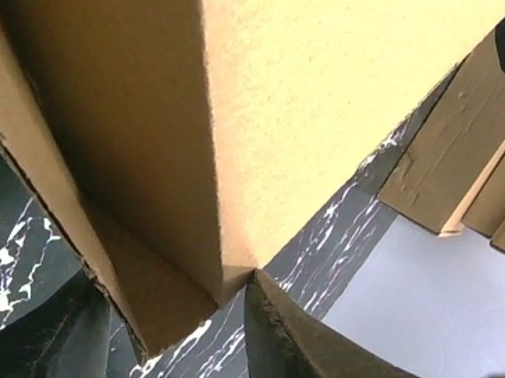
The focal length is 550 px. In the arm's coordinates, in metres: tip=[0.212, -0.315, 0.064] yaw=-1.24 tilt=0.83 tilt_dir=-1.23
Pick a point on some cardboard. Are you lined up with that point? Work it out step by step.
Cardboard: at (185, 53)
Going straight down, the gripper lands at: (66, 192)
Gap right in the picture ≈ -0.012 m (measured parallel to the ground, though from here the point appears right of the landing spot)
Gap up in the picture ≈ 0.083 m
Picture right, in the arm's axes = (cos(yaw), sin(yaw)) = (cos(-1.24), sin(-1.24)) = (0.325, -0.946)
Picture up, in the arm's axes = (-sin(yaw), cos(yaw)) = (0.946, 0.325)
Move = gap right * picture right + gap up * picture up = -0.012 * (0.325, -0.946) + 0.083 * (0.946, 0.325) = (0.075, 0.038) m
Target = tip + move = (0.212, -0.315) + (0.075, 0.038) = (0.287, -0.277) m
Distance to move = sqrt(0.075^2 + 0.038^2) = 0.084 m
Lined up (within 0.02 m)? 0.084 >= 0.02, so no
